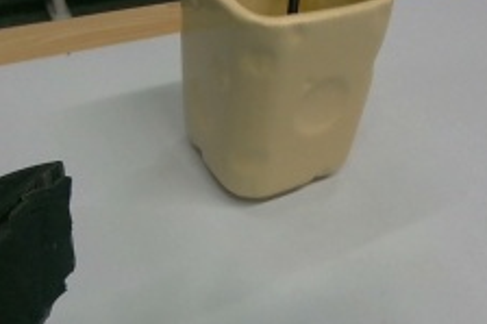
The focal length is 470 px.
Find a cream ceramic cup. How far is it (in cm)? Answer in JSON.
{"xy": [277, 66], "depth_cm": 20.0}
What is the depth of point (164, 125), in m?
0.310
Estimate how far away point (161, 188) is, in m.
0.269
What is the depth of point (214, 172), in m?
0.265
